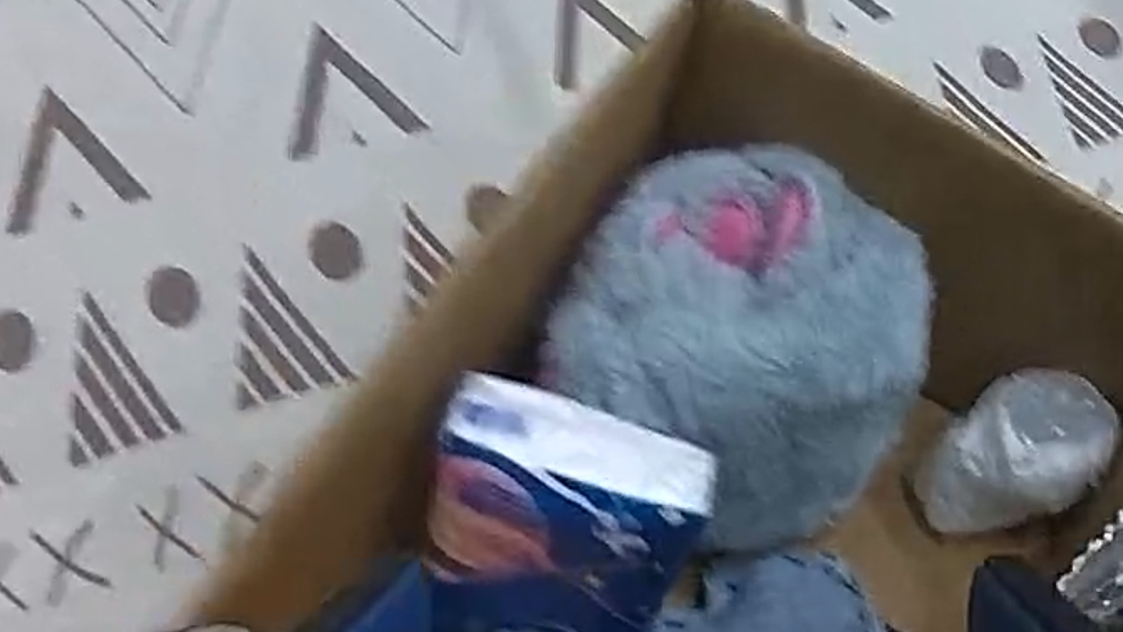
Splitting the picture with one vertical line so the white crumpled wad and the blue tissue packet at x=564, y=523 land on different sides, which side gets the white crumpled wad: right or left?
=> right
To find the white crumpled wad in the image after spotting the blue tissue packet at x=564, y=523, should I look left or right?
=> right
